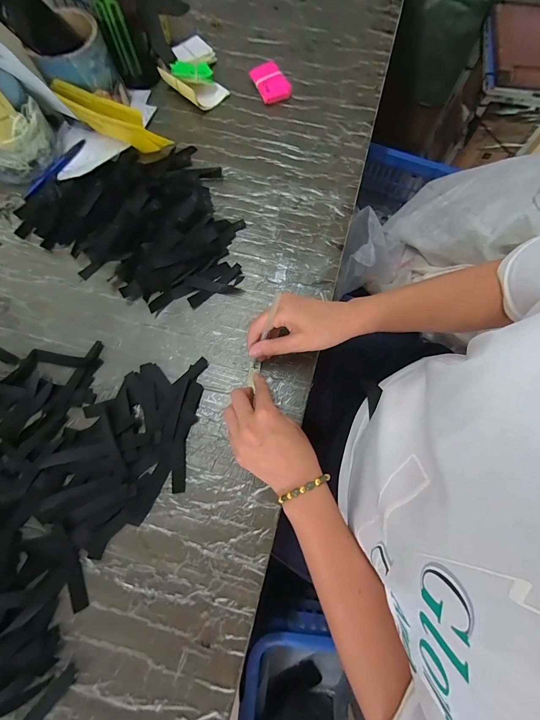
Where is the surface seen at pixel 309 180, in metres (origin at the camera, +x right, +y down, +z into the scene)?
(0.063, -0.283, 0.493)

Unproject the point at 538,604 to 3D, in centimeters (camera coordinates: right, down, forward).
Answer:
(12.1, 11.0, 14.1)

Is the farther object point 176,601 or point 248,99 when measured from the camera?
point 248,99

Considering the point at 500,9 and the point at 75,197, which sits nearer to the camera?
the point at 75,197

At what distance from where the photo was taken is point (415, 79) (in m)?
1.14

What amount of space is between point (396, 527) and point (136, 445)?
0.29 metres

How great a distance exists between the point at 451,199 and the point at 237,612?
0.79 metres

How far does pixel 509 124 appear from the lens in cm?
93.5

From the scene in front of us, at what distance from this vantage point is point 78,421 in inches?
15.57

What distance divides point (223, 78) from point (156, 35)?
11.8cm

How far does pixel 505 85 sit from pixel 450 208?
0.56m

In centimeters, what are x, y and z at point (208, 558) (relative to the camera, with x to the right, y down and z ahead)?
(-6.9, 22.0, 34.8)

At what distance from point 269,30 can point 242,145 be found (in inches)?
10.33

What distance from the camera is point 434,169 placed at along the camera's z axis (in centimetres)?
72.3

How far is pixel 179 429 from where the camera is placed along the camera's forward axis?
38.6 centimetres

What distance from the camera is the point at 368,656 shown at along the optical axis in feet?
0.90

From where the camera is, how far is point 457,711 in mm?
154

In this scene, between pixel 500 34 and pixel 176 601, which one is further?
pixel 500 34

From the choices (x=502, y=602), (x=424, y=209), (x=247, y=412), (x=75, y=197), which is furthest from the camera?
(x=424, y=209)

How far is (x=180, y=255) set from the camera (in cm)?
43.3

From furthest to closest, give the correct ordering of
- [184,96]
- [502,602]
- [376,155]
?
[376,155]
[184,96]
[502,602]

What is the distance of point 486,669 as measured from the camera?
0.480ft

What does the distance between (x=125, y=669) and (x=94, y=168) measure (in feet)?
2.07
